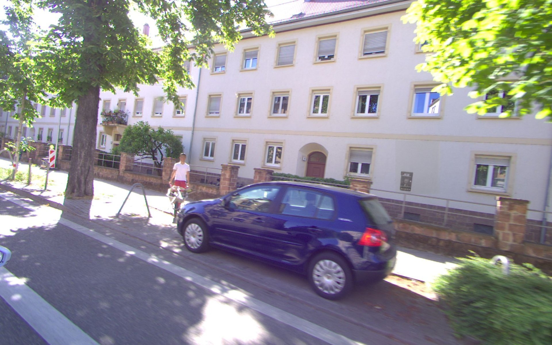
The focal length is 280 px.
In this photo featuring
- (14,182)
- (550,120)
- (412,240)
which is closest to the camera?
(550,120)

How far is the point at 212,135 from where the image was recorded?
20023 millimetres

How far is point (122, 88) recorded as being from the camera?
43.6 ft

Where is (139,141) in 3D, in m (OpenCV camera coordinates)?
(-8.50, -2.32, 17.46)

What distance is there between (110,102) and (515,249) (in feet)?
102

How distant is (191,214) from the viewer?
5303 mm

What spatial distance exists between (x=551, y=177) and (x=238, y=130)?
15.6 meters

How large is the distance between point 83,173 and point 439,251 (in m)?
10.3

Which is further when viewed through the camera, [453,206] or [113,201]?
[453,206]

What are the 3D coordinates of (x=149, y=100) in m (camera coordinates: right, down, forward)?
(-10.86, -6.50, 24.09)

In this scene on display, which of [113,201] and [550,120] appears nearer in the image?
[550,120]

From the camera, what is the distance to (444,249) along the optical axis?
7237 millimetres

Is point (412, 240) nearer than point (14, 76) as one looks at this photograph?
Yes

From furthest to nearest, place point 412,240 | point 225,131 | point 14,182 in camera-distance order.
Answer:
point 225,131
point 14,182
point 412,240

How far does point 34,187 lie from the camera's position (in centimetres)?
974

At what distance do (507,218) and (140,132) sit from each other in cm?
1808

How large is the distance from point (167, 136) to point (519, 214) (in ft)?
59.1

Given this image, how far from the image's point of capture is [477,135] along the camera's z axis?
12030 millimetres

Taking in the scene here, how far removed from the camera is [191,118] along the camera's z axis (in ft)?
69.6

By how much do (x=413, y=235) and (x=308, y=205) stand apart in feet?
13.9

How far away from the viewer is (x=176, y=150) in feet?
61.4

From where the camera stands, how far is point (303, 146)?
1631cm

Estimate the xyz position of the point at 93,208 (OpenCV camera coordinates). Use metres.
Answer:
(-4.99, 0.74, 7.71)
